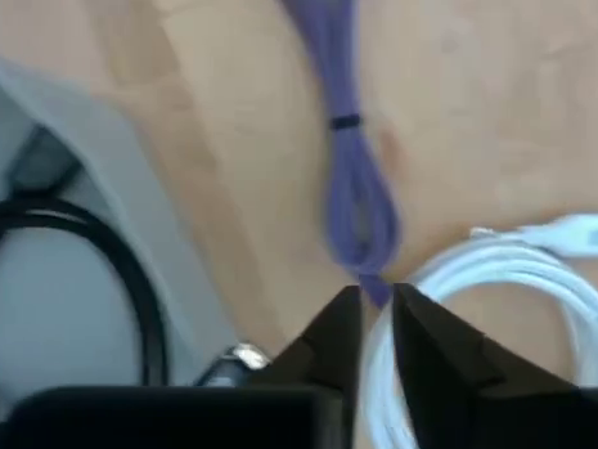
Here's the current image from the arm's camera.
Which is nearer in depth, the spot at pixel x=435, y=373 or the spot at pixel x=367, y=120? the spot at pixel x=435, y=373
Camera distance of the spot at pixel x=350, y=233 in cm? 17.6 cm
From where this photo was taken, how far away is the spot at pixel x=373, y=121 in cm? 17.6 cm
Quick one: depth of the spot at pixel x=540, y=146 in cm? 17.7 cm
